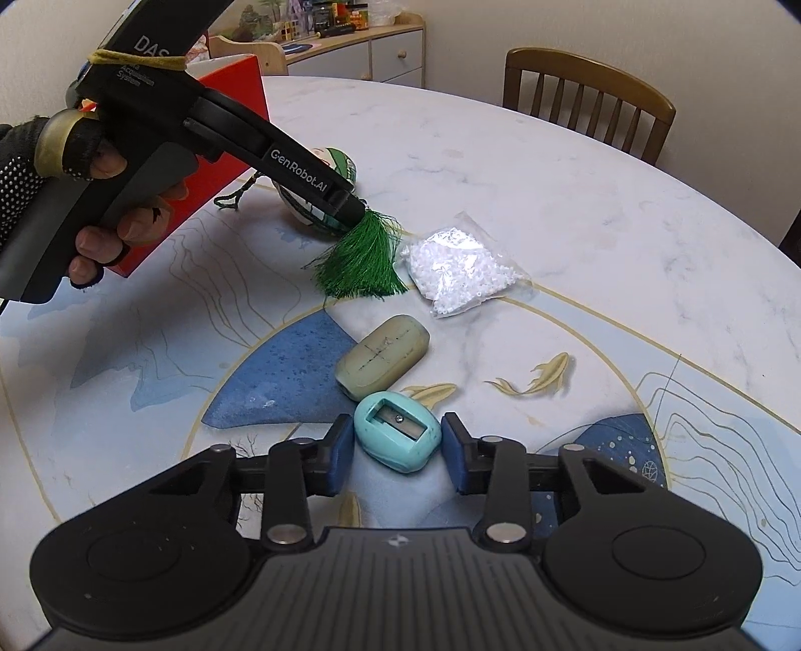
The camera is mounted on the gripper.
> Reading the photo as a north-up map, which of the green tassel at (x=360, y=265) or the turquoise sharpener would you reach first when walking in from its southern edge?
the turquoise sharpener
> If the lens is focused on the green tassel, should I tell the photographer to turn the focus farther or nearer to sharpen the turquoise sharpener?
nearer
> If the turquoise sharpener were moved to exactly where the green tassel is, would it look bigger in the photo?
no
